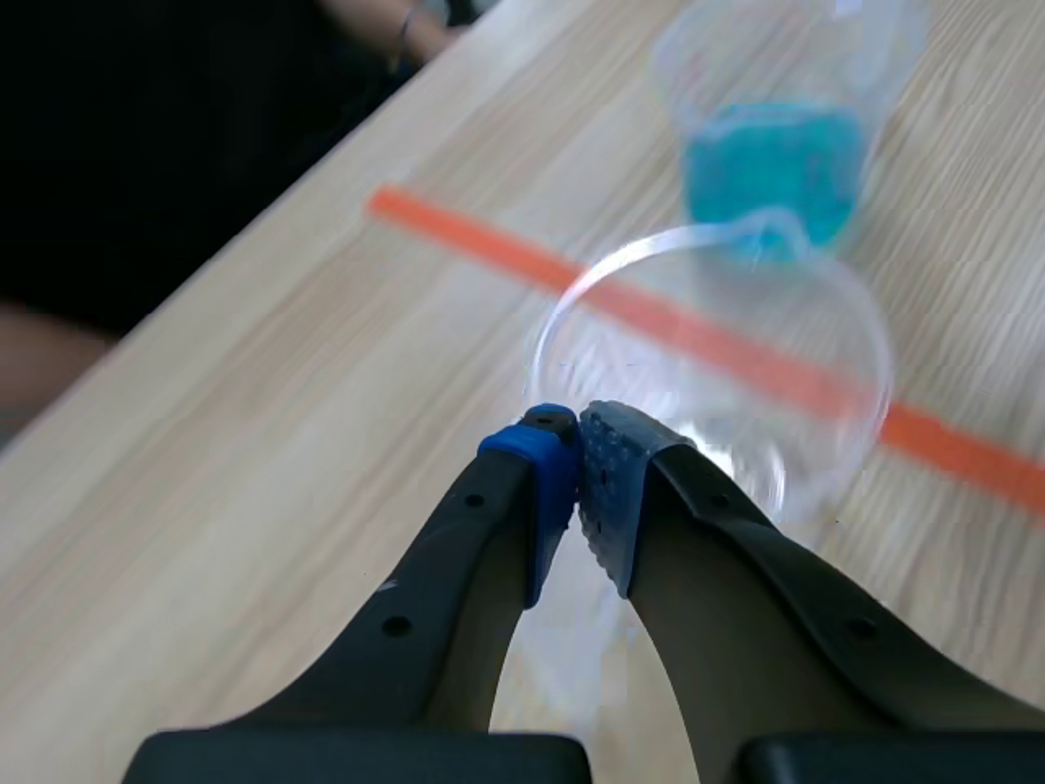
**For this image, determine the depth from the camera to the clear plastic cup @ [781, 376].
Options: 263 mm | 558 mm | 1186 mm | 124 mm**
263 mm

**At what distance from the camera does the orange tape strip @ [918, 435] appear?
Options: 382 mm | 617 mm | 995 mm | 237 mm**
237 mm

